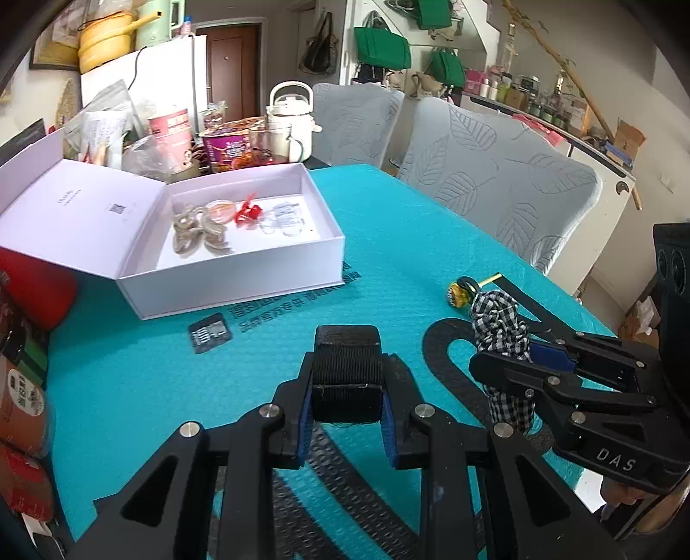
Between point column 313, row 506 and point column 274, row 229, the object deeper in the scene is point column 274, row 229.
From the viewpoint of this photo, point column 293, row 268 is 9.0 inches away.
Looking through the camera, point column 285, row 361 is about 7.8 inches away.
For point column 452, row 398 versus point column 428, row 127, closer to the camera is point column 452, row 398.
The distance separating point column 293, row 268 and point column 452, row 398 is roughly 6.8 inches.
The depth of point column 459, row 96 is 69.4 inches.
Point column 459, row 96 and point column 285, row 361 sit about 105.0 inches from each other.
A straight line from point column 274, row 229 to point column 428, row 127 would be 16.3 inches long.
